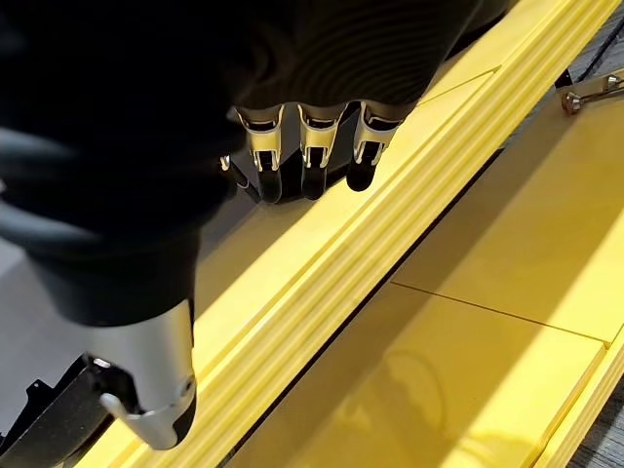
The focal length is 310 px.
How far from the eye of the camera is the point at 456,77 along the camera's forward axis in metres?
0.322

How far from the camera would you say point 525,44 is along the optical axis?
0.261 m

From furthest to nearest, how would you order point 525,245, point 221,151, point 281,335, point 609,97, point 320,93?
1. point 609,97
2. point 525,245
3. point 281,335
4. point 320,93
5. point 221,151

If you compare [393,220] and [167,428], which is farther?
[393,220]

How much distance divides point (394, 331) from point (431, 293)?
0.106 m

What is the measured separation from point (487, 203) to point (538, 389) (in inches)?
17.84

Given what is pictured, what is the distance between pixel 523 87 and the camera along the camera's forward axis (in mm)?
260

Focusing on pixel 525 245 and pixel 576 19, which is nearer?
pixel 576 19

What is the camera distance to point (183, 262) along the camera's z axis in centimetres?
6.3

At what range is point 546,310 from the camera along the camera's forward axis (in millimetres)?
451

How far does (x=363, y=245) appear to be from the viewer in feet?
0.737

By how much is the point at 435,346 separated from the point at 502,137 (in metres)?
0.384

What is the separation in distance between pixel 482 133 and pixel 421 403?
1.319ft

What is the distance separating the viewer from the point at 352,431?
0.519 meters

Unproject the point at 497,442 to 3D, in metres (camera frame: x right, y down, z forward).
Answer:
(0.238, 0.230, 0.365)

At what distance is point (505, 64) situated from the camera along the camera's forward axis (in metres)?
0.257

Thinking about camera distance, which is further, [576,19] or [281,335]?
[576,19]

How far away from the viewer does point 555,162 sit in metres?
0.661

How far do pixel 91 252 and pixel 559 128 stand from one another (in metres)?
0.993

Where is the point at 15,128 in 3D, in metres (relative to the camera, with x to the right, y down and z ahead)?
(-0.040, -0.017, 0.043)

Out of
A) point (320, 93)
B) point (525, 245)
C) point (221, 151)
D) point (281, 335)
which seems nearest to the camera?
point (221, 151)

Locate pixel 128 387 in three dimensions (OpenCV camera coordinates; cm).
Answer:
(-4.0, 3.3, 7.3)

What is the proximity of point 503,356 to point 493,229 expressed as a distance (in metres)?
0.297
